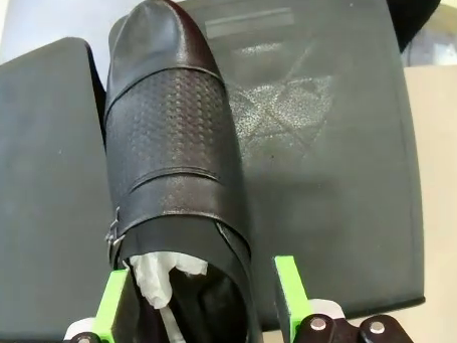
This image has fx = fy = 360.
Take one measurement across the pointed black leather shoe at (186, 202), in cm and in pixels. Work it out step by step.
Real size ≈ 6.8 cm
Edges: (115, 210), (244, 196)
Apparent size = sqrt((244 - 115)^2 + (210 - 196)^2) = 130 px
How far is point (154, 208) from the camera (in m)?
0.168
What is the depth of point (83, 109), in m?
0.266
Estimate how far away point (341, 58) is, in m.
0.232
